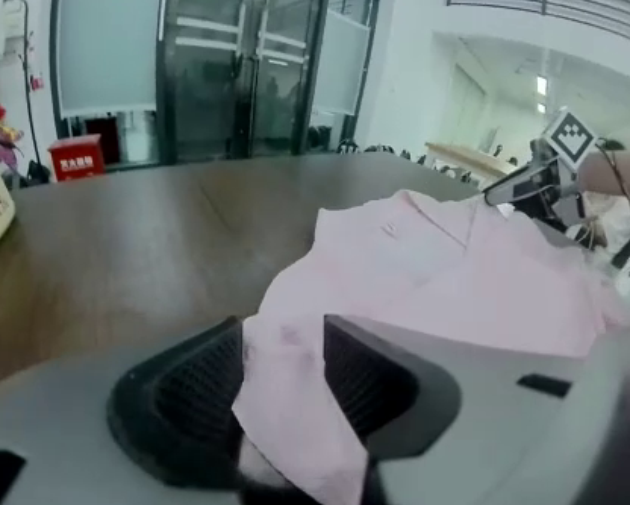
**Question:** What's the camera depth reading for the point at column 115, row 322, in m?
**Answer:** 0.11

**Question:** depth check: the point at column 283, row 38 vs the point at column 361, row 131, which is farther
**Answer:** point at column 361, row 131

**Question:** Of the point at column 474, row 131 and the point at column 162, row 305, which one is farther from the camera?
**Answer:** point at column 474, row 131

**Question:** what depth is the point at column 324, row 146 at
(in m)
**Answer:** 3.09

